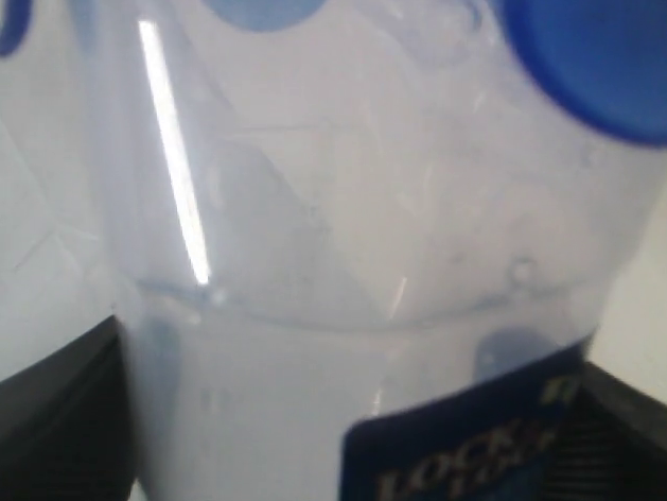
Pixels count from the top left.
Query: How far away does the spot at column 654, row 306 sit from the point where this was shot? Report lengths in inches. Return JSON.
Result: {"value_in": 9.0}
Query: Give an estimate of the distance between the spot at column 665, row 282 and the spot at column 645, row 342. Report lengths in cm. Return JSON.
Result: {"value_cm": 4.9}
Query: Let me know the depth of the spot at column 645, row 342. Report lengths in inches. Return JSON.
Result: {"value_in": 9.9}
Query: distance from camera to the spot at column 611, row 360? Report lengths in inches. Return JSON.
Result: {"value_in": 11.1}
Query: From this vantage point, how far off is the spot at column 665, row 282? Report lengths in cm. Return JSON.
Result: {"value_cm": 21.3}
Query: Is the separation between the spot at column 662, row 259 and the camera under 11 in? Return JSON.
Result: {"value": true}
